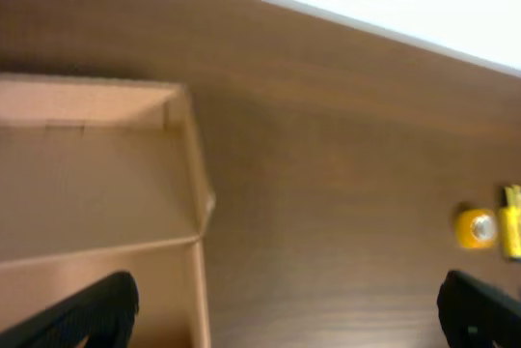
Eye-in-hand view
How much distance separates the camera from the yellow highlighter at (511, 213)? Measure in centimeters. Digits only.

48.3

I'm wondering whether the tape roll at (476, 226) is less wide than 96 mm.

Yes.

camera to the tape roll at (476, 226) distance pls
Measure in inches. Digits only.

17.4

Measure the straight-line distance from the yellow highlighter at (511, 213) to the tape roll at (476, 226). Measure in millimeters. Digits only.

91

